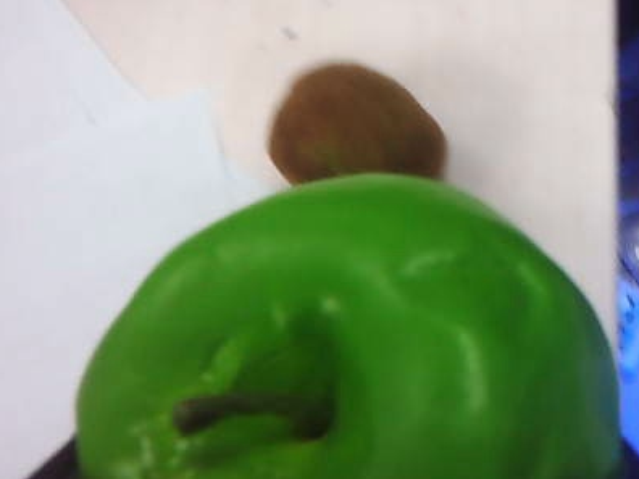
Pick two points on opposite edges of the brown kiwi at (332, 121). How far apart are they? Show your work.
True span ≈ 6.1 cm
Opposite edges: (270, 124), (433, 118)
Span in the image = √((433 - 270)² + (124 - 118)²) = 163 px
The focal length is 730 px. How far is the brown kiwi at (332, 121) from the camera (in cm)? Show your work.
Distance = focal length × true span / span in the image = 730 × 6.1 / 163 = 27.3 cm
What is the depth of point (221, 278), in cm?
9.5
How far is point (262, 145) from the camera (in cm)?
32.6
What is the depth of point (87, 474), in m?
0.085
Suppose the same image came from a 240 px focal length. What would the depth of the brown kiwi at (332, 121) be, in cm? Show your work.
Distance = focal length × true span / span in the image = 240 × 6.1 / 163 = 9.0 cm
